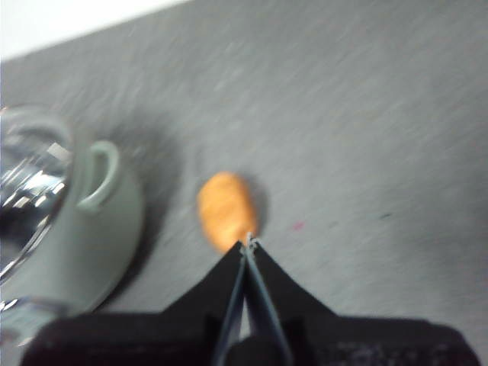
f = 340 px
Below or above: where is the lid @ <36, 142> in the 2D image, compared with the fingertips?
above

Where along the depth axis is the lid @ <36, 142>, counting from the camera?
0.430 m

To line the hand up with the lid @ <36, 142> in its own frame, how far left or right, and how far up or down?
0.265 m to the left and 0.038 m down

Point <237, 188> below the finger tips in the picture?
no

